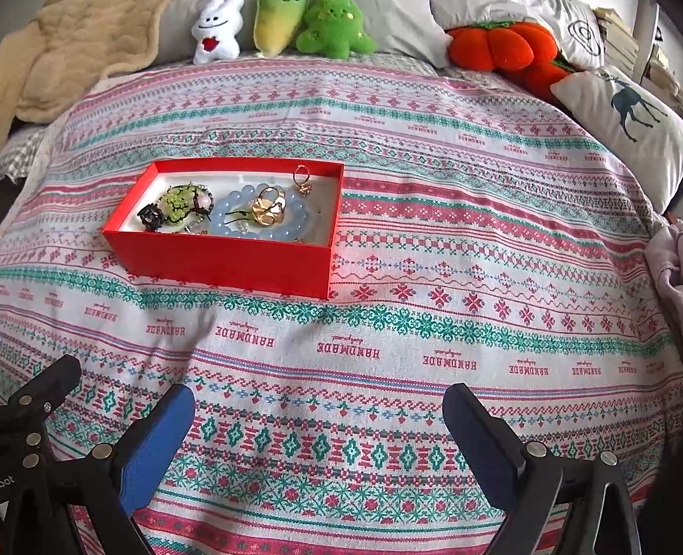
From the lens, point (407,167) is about 30 cm away.
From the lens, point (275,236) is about 20 cm away.
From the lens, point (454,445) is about 16 cm away.
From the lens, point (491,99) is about 37 cm away.
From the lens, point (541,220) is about 28 cm away.
